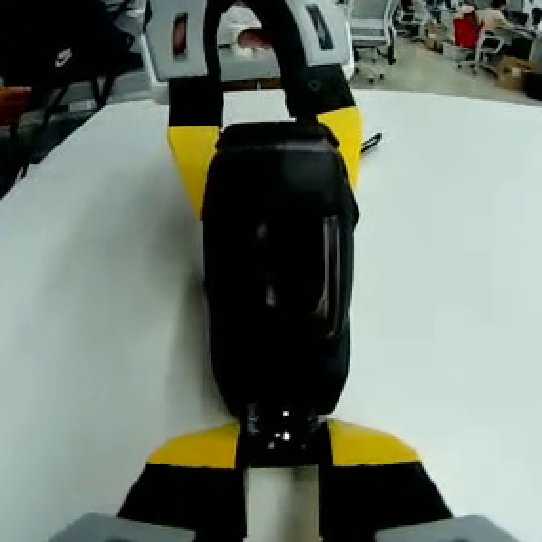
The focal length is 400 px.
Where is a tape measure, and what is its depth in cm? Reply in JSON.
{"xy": [276, 271], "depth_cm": 10.8}
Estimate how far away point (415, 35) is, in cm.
490.3
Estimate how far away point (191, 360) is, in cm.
15.7
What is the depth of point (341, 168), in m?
0.122
